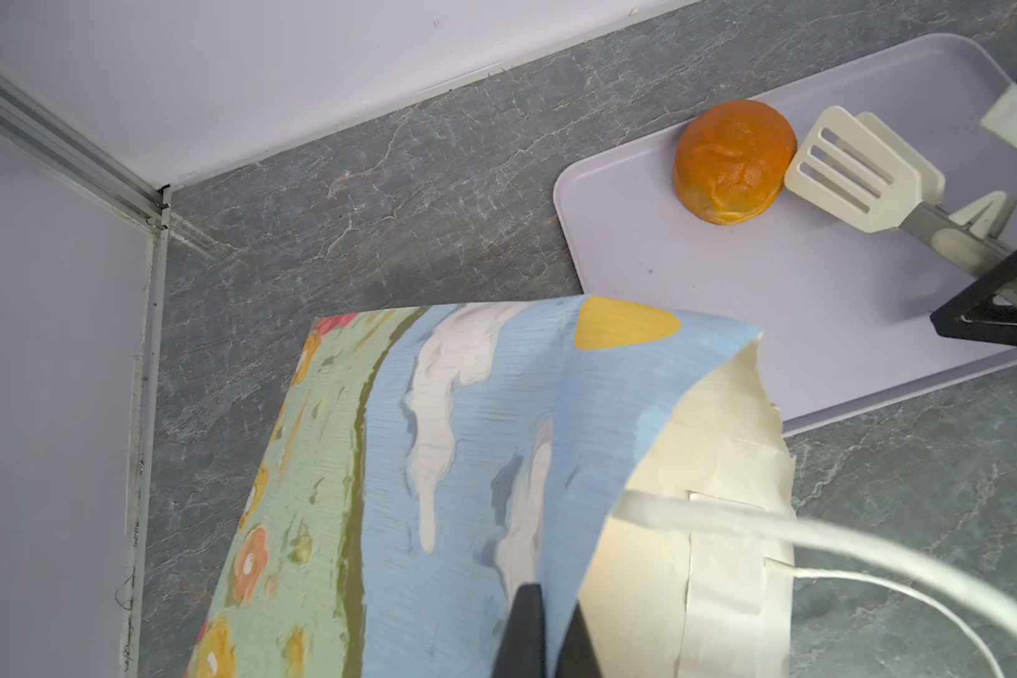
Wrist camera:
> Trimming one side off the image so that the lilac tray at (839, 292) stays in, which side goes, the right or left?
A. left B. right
A
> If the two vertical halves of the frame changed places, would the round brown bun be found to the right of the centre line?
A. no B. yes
A
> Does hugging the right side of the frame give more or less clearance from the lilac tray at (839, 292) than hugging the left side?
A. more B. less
B
